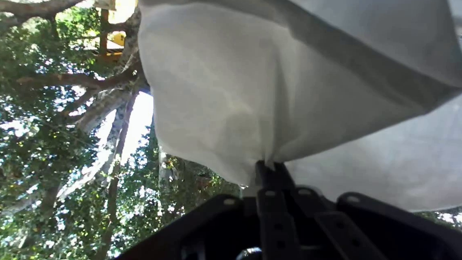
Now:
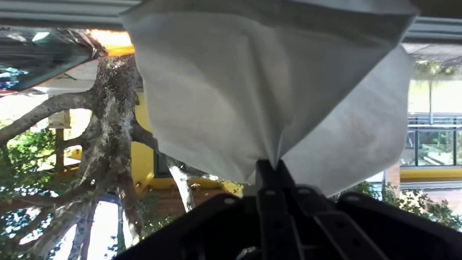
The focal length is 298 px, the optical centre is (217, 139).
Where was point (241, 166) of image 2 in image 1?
moved
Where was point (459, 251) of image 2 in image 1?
on the gripper
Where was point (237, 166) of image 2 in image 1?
moved
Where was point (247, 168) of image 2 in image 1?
moved
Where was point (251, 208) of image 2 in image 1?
on the gripper
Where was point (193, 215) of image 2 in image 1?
on the gripper
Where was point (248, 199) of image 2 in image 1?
on the gripper
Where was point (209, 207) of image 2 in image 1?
on the gripper
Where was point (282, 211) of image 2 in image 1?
on the gripper
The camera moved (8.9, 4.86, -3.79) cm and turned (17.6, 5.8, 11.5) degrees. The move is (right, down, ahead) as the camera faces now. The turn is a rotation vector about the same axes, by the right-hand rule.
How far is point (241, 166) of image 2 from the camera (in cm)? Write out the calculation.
In image 1: it moved, so can't triangulate
Depth ≈ 17.4 cm
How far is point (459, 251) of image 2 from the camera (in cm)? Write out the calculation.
In image 1: it moves with the camera, so can't triangulate
Depth ≈ 9.1 cm
